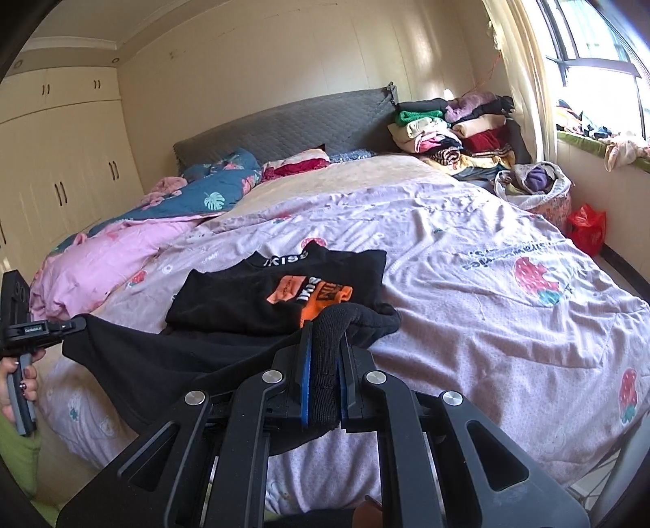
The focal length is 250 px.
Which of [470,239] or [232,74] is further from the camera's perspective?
[232,74]

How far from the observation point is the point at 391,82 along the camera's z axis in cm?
172.8

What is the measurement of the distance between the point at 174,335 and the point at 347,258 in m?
0.334

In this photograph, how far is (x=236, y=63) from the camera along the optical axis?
175.2cm

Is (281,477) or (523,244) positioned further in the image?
(523,244)

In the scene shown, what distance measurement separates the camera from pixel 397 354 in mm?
249

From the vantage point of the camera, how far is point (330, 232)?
2.018ft

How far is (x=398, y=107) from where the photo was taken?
1525mm

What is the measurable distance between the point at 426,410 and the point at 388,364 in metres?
0.199

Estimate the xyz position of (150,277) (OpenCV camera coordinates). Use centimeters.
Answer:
(-50.9, 3.1, 60.6)

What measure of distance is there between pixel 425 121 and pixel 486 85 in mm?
918

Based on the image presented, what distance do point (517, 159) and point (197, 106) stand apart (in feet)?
9.594

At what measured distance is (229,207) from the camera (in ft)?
3.936

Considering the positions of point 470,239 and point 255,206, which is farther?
point 255,206

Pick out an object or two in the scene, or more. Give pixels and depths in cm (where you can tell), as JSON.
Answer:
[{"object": "grey headboard", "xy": [284, 125], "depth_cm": 192.3}, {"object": "red bag", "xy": [587, 227]}, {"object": "laundry basket", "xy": [536, 182]}]

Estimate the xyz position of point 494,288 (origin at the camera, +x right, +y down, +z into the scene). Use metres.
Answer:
(0.244, 0.032, 0.294)

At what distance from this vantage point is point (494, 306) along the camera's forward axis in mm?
271

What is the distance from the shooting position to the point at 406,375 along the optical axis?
23.2cm
